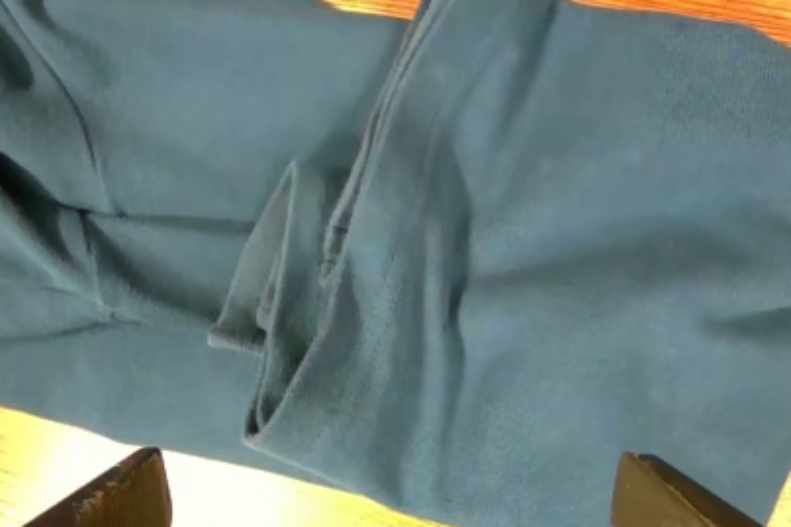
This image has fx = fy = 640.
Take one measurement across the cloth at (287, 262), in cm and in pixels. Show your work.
Actual span ≈ 19.3 cm
Edges: (240, 464), (346, 11)
Span in the image = √((346 - 240)² + (464 - 11)²) = 465 px
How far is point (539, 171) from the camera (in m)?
0.22
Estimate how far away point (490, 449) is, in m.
0.24
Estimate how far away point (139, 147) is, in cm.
25.6
